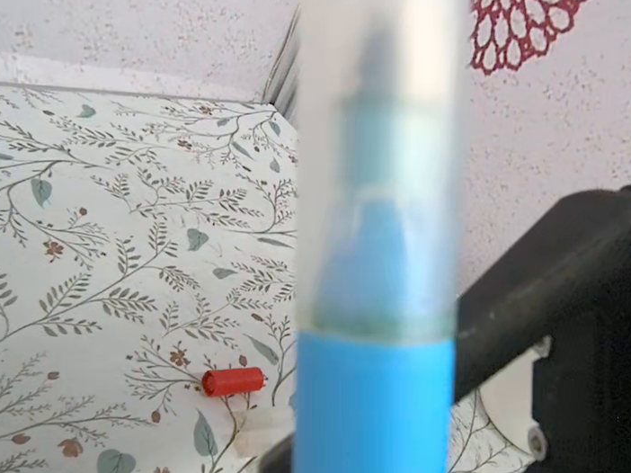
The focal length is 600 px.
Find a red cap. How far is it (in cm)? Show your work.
Location: (235, 381)
Endpoints: (201, 385), (266, 380)
Apparent size = √((266 − 201)² + (385 − 380)²) = 65 px
Actual size ≈ 4.3 cm
Depth = focal length × actual size ÷ apparent size = 600 × 4.3 ÷ 65 = 39.7 cm
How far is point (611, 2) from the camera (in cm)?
59.7
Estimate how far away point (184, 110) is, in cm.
65.5
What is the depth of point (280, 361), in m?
0.457
